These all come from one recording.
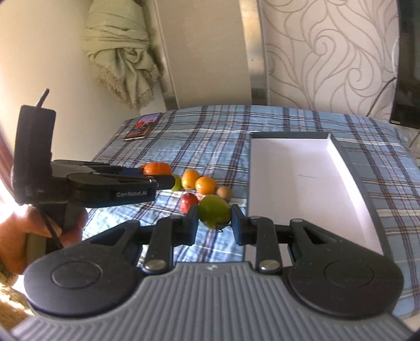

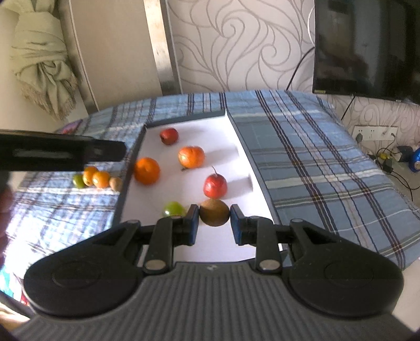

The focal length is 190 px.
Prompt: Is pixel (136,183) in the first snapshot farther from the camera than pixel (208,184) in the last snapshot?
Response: nope

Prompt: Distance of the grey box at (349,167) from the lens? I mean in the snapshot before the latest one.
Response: around 26.5 cm

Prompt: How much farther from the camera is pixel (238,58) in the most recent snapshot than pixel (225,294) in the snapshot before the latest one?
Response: 54.1 cm

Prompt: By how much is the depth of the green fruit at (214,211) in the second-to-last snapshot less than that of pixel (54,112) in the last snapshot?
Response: 38.2 cm

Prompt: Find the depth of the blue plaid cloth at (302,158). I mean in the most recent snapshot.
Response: around 30.5 cm

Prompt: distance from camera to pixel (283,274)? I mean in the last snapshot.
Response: around 5.1 cm

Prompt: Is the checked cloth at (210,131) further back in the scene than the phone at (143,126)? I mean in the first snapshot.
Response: nope

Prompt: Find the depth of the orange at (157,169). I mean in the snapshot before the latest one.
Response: around 24.7 cm

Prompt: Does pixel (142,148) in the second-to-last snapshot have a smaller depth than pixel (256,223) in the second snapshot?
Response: nope

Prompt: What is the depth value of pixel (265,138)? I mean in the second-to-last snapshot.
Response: around 38.2 cm

